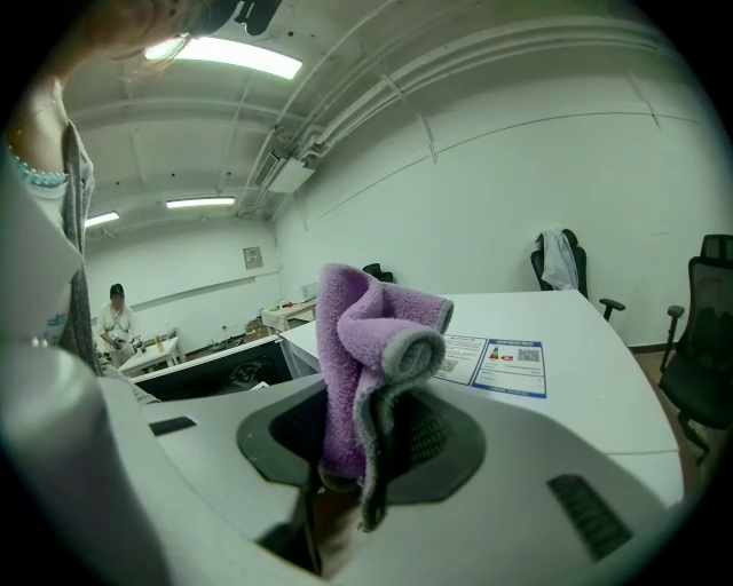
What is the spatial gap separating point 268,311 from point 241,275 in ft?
7.729

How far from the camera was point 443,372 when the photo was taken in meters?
0.116

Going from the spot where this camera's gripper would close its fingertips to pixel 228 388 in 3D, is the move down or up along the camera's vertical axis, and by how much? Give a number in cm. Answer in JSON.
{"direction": "down", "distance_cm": 12.0}

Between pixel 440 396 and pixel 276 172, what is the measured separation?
333.3 cm

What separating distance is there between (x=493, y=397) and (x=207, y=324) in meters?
4.850

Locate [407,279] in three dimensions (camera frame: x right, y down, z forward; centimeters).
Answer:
(47.4, -13.9, 203.9)

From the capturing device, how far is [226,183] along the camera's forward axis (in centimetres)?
248.3

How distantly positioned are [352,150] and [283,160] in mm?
1028

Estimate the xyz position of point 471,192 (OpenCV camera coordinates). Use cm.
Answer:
(97.9, -93.3, 136.7)

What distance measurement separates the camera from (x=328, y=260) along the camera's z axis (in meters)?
2.944

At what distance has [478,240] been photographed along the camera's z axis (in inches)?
56.70

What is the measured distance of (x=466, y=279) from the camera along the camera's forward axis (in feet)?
5.220

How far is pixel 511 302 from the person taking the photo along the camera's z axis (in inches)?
8.27

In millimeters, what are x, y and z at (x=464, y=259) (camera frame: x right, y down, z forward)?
(951, -317, 1562)

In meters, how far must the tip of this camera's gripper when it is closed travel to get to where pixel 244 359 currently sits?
0.255

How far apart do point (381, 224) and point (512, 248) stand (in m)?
1.466

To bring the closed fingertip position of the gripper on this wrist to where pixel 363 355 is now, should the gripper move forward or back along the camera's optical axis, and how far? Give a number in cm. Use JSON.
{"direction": "back", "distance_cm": 4.0}

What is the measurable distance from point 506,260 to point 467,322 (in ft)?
5.299

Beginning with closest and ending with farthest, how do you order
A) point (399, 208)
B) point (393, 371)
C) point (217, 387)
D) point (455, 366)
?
point (393, 371) < point (455, 366) < point (217, 387) < point (399, 208)

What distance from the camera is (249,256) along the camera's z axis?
3.867m

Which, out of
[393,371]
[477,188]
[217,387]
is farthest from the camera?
[477,188]

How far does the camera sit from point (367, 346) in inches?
2.58

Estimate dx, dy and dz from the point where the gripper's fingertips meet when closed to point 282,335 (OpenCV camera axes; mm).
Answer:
(-145, 27, 181)

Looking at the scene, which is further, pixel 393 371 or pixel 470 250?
pixel 470 250

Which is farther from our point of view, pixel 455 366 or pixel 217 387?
pixel 217 387

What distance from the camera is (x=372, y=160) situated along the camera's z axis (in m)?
1.957

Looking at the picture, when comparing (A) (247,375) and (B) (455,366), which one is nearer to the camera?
(B) (455,366)
